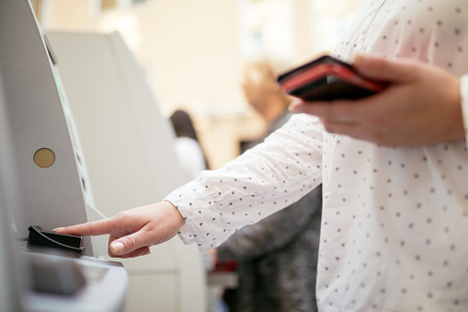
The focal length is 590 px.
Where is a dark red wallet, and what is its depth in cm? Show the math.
Pixel: (327, 81)
Endpoints: (278, 78), (387, 84)
Span in pixels = sqrt((387 - 278)^2 + (84 - 78)^2) = 109 px
True span ≈ 11.5 cm
Distance = focal length * true span / span in pixels = 590 * 11.5 / 109 = 62.2 cm
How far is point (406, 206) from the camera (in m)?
0.731
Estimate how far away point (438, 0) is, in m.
0.726
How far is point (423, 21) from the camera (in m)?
0.728
